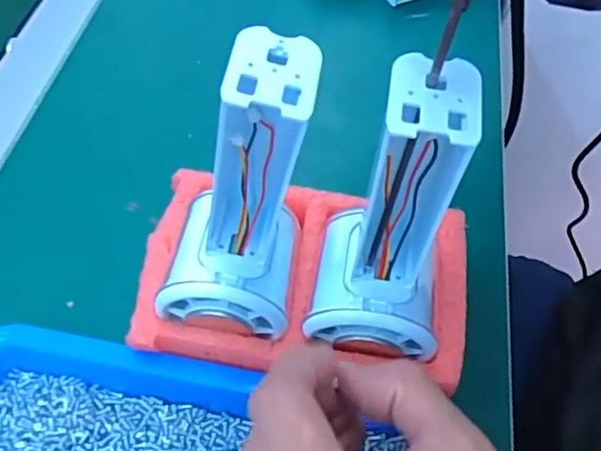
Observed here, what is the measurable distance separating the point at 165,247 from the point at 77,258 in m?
0.154

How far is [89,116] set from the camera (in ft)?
1.317

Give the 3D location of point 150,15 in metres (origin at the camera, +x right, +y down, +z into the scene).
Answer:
(-0.109, -0.153, 0.430)

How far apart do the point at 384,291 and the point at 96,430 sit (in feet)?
0.461

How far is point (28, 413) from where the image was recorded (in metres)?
0.259

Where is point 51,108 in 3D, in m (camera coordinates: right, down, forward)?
(-0.163, -0.077, 0.387)

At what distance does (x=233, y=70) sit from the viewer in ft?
0.542

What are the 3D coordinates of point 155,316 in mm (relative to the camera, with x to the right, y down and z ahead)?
(-63, 39, 255)

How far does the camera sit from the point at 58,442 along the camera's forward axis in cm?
25.5

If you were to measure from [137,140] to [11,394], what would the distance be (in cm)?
20.6

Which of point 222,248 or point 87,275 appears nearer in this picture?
point 222,248

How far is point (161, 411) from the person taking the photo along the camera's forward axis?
0.266m

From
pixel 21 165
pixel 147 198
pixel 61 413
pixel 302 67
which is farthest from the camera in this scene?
pixel 147 198

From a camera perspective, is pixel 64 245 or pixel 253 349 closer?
pixel 253 349

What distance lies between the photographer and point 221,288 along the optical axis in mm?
234

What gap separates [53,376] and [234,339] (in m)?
0.087

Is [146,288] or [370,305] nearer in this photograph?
[370,305]

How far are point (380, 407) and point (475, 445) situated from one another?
0.031 m

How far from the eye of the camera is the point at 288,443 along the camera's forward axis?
0.154 m

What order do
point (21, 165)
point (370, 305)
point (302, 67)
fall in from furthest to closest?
point (21, 165)
point (370, 305)
point (302, 67)

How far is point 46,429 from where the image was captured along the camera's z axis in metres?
0.257

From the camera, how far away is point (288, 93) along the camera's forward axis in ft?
0.545

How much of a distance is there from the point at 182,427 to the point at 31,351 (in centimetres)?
7.5
